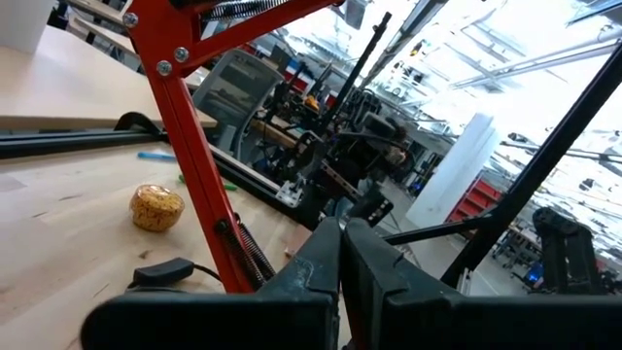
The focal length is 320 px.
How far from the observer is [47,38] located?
1.041m

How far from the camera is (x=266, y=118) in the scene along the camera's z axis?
2193 mm

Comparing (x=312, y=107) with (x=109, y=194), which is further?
(x=312, y=107)

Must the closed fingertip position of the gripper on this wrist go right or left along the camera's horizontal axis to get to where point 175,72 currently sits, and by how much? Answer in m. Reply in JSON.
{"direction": "left", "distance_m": 0.100}

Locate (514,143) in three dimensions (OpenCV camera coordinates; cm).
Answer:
(297.3, -50.5, 460.9)

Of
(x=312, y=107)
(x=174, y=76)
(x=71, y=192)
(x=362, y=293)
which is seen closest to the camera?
(x=362, y=293)

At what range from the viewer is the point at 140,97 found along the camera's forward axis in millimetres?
1004

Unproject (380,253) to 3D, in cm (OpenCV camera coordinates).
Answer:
(1.6, 1.8, 7.6)

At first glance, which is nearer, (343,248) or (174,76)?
(343,248)

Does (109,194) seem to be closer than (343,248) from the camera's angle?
No

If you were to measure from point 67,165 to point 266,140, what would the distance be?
5.814ft

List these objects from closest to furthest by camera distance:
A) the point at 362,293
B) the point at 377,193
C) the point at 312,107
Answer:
the point at 362,293
the point at 377,193
the point at 312,107

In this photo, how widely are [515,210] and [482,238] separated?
0.090m

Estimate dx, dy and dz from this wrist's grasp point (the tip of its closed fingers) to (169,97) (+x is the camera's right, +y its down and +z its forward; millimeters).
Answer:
(-104, -72, 96)

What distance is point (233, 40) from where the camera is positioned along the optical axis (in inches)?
8.04

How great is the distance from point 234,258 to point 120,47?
2136mm

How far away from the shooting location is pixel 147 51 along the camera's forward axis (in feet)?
0.659

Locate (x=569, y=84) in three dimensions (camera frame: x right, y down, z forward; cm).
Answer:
(313.4, -114.5, 381.5)

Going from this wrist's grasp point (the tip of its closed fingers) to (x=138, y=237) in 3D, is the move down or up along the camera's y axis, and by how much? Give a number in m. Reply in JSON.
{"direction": "down", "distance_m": 0.053}

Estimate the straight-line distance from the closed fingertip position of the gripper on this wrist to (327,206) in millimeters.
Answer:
626

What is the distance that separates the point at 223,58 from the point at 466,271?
1.251 meters

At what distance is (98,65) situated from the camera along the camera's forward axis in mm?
1086

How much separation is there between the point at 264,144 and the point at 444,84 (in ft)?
12.504

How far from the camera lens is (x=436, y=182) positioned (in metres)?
4.715

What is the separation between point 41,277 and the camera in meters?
0.264

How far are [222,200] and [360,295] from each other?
6.15 inches

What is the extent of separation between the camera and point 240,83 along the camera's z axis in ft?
5.152
